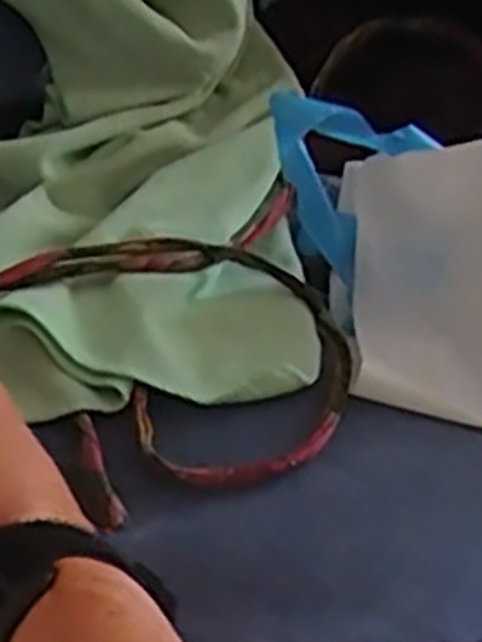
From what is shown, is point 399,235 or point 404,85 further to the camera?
point 404,85

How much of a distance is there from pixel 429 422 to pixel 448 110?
1.076 ft

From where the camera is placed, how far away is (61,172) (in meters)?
0.637

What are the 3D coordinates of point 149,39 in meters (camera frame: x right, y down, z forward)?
(-0.059, -0.183, 0.657)

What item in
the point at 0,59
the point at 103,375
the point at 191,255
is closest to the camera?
the point at 103,375

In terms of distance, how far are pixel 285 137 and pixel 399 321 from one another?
11.5 cm

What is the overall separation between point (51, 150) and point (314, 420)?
0.272 m

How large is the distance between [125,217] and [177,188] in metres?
0.042

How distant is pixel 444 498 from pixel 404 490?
1.8 cm

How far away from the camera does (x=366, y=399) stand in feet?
1.576

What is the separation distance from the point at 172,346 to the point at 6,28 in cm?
30.8

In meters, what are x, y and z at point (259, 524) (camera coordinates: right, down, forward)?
(0.008, 0.085, 0.427)

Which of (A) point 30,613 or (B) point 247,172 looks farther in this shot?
(B) point 247,172

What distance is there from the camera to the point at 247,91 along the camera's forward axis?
2.321ft

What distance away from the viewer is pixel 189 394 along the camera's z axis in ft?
1.550

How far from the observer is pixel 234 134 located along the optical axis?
641 mm

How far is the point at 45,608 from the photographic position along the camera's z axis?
23.2cm

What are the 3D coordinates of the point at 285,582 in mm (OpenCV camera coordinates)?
(18, 106, 414)

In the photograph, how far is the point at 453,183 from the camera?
55.2cm

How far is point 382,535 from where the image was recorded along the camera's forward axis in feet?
1.402

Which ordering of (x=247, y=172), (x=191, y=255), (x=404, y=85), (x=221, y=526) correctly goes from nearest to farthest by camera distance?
1. (x=221, y=526)
2. (x=191, y=255)
3. (x=247, y=172)
4. (x=404, y=85)

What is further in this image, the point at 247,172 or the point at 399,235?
the point at 247,172

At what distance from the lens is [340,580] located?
1.341ft
